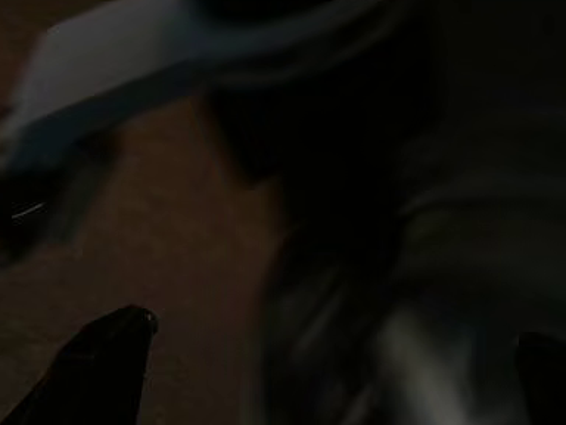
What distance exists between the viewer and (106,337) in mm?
90

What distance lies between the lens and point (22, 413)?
7.5 cm

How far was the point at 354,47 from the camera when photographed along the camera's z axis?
13.3 centimetres

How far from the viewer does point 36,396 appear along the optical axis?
0.256 ft
